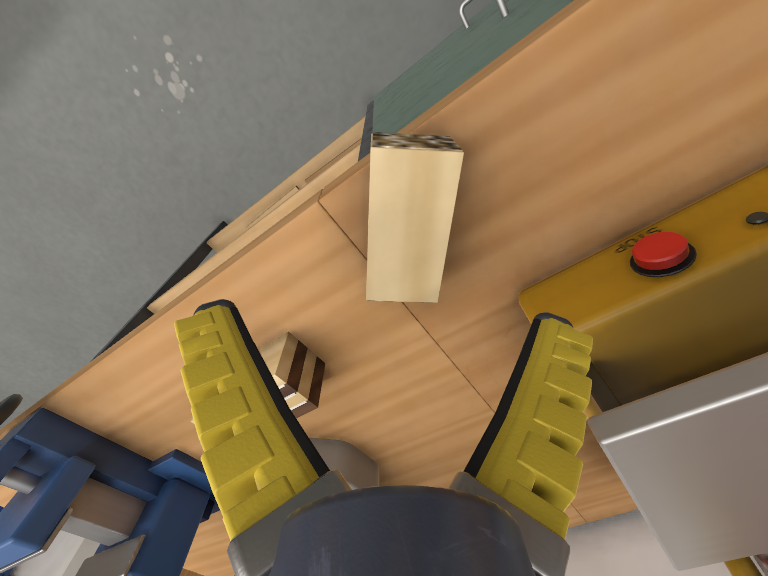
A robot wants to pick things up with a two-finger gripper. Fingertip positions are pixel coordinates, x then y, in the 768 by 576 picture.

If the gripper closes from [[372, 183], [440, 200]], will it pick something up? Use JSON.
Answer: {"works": false, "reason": "too_narrow"}

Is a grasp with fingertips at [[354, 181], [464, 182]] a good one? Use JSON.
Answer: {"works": true}

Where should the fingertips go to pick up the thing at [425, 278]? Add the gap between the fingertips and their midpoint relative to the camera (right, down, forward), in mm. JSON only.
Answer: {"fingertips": [[352, 213], [457, 217]], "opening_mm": 72, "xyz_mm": [14, -49, 233]}

